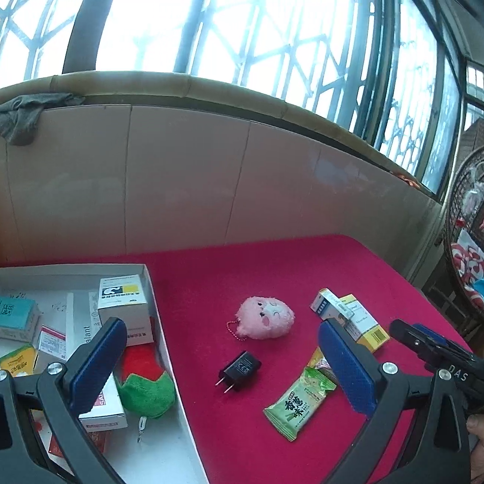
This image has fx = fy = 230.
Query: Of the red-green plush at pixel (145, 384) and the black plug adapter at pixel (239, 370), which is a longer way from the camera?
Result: The black plug adapter sits farther back.
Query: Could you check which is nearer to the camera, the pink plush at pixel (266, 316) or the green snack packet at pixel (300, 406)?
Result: The closer one is the green snack packet.
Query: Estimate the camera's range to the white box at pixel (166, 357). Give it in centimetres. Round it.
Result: The white box at pixel (166, 357) sits about 20 centimetres away.
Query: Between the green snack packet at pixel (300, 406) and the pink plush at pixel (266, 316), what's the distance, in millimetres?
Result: They're about 120 millimetres apart.
